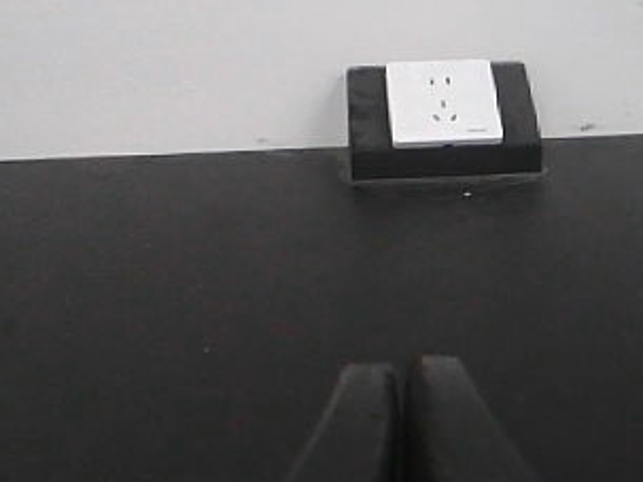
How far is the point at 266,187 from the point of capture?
0.785 meters

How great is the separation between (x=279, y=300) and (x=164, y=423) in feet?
0.430

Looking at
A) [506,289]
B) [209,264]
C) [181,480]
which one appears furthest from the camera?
[209,264]

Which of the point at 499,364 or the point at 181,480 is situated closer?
the point at 181,480

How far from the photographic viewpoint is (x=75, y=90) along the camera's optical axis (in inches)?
33.77

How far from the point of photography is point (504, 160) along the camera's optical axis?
78.2cm

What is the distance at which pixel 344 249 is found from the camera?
67.2cm

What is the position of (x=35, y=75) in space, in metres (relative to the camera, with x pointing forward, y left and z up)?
(0.853, 0.228, 0.134)

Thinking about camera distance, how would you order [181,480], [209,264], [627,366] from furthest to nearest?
1. [209,264]
2. [627,366]
3. [181,480]

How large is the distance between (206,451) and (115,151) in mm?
452

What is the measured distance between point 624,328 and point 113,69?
48.0 centimetres

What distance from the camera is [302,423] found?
1.601 feet

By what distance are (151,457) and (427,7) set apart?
1.587 ft

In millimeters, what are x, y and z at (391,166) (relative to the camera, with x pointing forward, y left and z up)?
(784, -53, 56)

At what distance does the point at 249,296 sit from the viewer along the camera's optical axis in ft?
2.017

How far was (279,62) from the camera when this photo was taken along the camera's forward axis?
0.849m

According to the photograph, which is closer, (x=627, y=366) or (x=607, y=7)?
(x=627, y=366)

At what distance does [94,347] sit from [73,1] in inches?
14.36

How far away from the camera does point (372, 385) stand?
0.117 meters

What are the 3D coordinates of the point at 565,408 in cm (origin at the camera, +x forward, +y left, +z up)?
(48.6, -11.4, -7.8)

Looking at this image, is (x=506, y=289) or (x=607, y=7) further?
(x=607, y=7)

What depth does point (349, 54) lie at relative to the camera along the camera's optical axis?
2.775 feet

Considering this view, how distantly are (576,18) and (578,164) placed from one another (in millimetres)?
127
